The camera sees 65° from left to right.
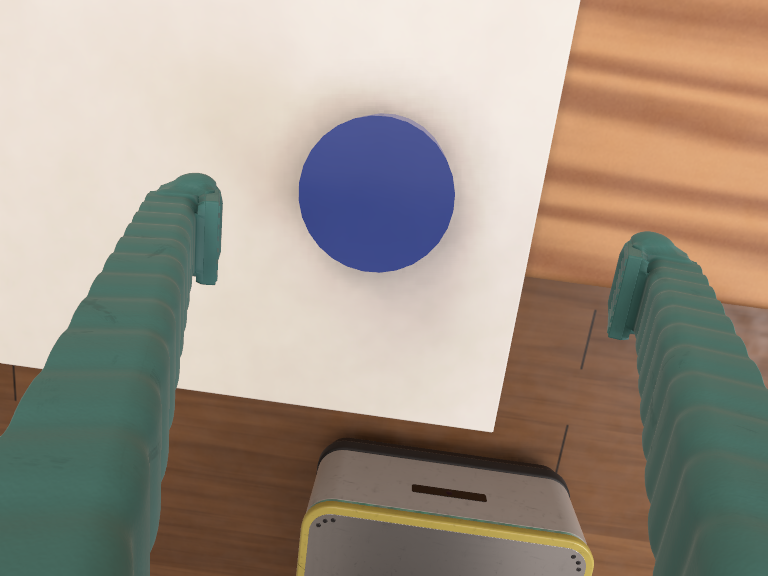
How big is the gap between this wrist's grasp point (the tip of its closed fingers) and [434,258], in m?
0.133

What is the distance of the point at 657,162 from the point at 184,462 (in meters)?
1.244

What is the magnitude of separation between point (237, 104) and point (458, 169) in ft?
0.512

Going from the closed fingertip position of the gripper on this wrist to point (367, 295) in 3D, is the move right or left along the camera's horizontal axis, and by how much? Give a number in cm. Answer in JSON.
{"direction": "left", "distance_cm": 2.8}

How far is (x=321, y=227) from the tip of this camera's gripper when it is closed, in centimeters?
7.7

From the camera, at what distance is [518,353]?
1.244m

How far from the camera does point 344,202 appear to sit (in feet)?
1.148

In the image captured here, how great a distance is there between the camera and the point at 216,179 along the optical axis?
0.426m

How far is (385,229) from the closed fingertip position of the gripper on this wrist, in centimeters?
5.5

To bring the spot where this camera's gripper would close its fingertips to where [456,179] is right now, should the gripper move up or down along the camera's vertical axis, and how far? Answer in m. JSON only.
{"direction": "up", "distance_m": 0.055}

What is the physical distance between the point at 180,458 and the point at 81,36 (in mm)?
1136

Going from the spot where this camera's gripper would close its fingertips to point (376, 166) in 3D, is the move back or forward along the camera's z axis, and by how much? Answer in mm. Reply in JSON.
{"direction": "forward", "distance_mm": 41}

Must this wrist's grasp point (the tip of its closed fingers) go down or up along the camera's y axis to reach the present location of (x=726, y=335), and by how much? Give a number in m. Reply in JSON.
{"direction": "down", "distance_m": 0.033}

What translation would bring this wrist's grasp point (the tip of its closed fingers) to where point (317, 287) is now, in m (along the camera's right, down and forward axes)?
(-0.065, 0.019, 0.143)

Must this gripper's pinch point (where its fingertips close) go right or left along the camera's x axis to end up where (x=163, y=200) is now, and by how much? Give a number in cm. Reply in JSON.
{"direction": "left", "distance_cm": 11.1}

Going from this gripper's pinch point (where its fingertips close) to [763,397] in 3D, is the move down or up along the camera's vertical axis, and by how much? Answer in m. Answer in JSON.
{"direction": "down", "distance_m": 0.044}

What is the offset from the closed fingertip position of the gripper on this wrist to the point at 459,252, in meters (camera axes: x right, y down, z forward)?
(0.037, -0.006, 0.129)

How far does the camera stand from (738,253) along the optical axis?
0.423m

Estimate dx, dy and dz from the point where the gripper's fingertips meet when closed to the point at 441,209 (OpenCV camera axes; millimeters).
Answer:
(17, -25, 46)

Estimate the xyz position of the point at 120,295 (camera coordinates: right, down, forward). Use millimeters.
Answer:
(-65, 2, 150)
